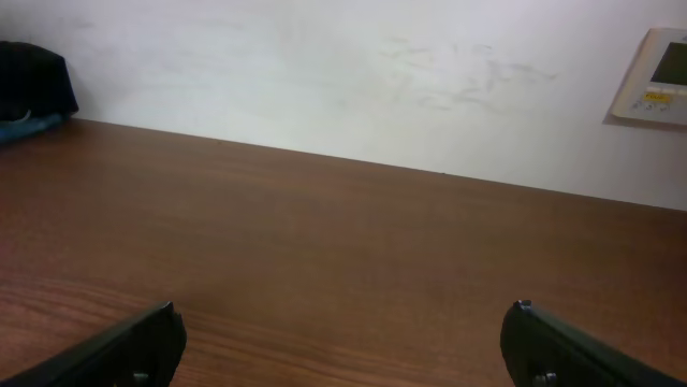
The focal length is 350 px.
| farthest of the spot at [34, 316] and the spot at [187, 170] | The spot at [187, 170] |
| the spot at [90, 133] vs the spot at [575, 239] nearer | The spot at [575, 239] |
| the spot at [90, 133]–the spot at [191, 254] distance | 42 cm |
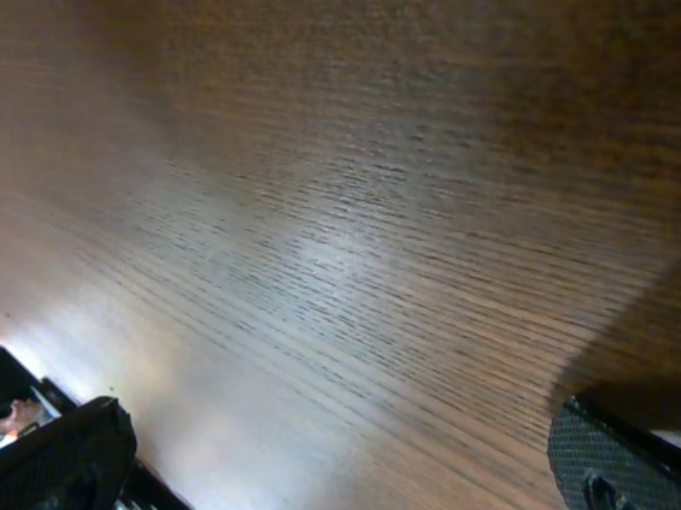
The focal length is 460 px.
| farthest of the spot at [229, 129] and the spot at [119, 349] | The spot at [119, 349] |
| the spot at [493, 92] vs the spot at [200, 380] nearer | The spot at [493, 92] |
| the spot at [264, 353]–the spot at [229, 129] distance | 9 cm |
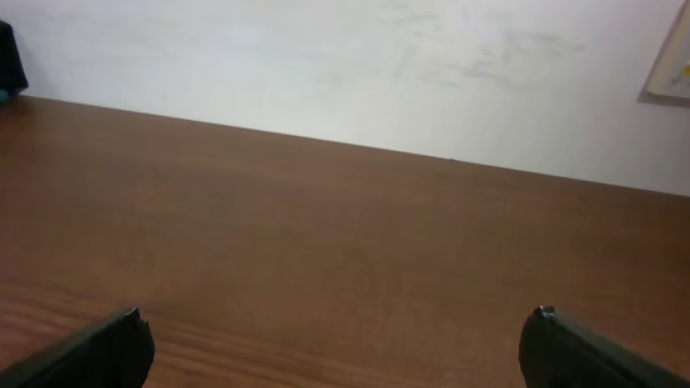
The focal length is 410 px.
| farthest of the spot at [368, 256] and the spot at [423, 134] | The spot at [423, 134] |
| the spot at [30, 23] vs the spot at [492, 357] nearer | The spot at [492, 357] |
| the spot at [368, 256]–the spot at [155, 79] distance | 46 cm |
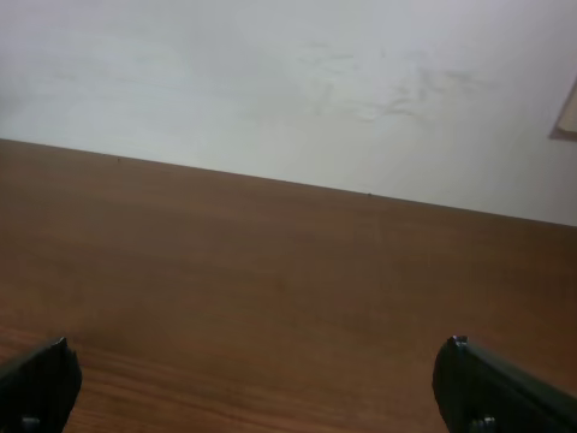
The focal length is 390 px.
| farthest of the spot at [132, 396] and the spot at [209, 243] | The spot at [209, 243] |
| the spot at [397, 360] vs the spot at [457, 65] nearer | The spot at [397, 360] |
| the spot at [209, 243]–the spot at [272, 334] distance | 15 cm |
